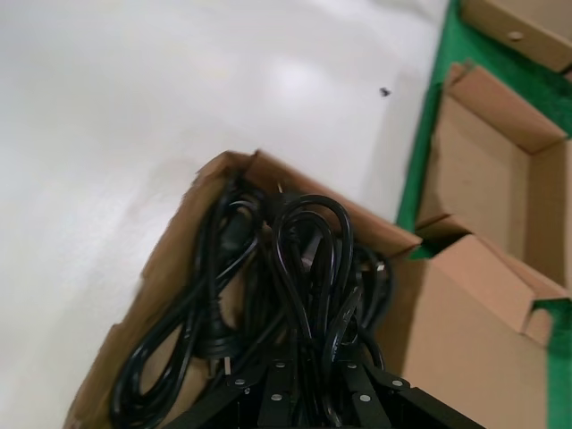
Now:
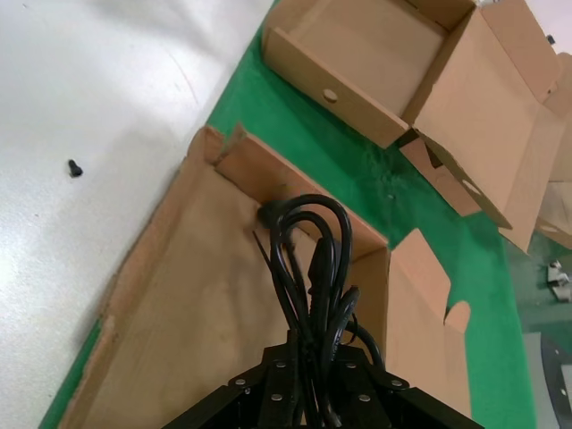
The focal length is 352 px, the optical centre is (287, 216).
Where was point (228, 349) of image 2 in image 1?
[468, 189]
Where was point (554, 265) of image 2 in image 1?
out of view
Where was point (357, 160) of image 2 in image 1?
[530, 86]
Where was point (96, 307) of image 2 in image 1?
[407, 159]
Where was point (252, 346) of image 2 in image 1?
[479, 191]
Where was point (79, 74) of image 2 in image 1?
[372, 42]
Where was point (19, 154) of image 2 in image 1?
[362, 86]
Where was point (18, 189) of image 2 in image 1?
[367, 102]
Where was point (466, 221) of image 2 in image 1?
out of view
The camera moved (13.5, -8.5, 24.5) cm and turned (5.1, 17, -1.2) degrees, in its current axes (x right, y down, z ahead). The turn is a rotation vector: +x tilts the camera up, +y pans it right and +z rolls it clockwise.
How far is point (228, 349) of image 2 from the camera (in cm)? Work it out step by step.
Same point in image 1: (468, 189)
Lens distortion: small
Without the rotation = (468, 189) rotated by (-5.1, -17, 1.2) degrees = (350, 224)
Disparity in y = 224 − 349 = -125 px
Pixels from centre = 224 − 216 = 8 px
Depth = (focal length × move down − pixels from centre × move ahead) ÷ disparity = (352 × (-8.5) − 8 × 24.5) ÷ (-125) = (-2992 − 196) ÷ (-125) = -3188 ÷ (-125) = 25.5 cm
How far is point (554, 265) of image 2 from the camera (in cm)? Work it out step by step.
Same point in image 1: out of view, so can't triangulate
Depth by eye ≈ 338.9 cm
